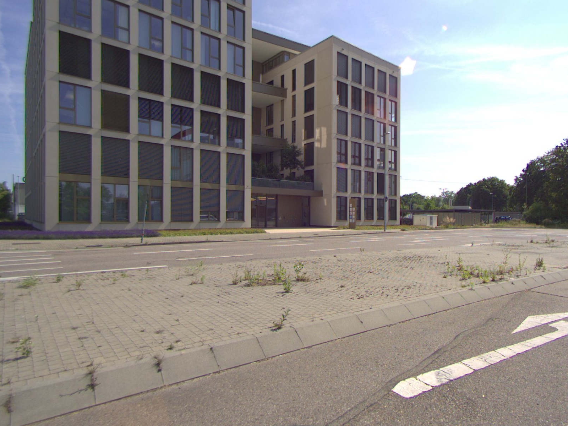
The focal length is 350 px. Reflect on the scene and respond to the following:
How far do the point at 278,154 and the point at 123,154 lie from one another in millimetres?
26154

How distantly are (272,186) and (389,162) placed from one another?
21.3 meters

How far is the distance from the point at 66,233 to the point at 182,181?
424 inches

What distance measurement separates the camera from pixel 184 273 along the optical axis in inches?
282

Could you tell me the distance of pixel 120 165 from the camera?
29.1m

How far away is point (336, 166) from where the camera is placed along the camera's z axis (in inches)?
1743

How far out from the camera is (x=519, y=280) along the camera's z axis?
709 cm

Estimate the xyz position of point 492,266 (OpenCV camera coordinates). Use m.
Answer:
(5.00, 1.23, 8.12)

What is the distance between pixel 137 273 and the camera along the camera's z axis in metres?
7.08

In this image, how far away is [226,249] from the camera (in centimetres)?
1398

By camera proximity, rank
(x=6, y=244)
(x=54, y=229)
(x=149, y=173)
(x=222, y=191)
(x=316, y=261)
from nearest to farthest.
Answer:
1. (x=316, y=261)
2. (x=6, y=244)
3. (x=54, y=229)
4. (x=149, y=173)
5. (x=222, y=191)

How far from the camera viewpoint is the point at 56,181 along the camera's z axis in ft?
87.1

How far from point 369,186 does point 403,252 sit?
3880 centimetres

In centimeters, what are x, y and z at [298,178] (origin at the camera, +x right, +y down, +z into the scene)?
(193, -415, 4427)

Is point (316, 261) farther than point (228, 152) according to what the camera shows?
No

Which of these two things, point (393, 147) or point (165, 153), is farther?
point (393, 147)

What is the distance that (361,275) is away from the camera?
7.04m

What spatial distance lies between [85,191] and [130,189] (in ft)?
10.5

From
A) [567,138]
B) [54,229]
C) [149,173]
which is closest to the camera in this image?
[54,229]

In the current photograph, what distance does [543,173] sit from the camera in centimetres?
7580

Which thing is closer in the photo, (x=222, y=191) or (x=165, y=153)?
(x=165, y=153)

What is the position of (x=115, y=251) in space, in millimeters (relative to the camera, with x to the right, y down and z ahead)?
(-6190, 1381, 13233)

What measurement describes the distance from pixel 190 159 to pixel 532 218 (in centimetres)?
5558
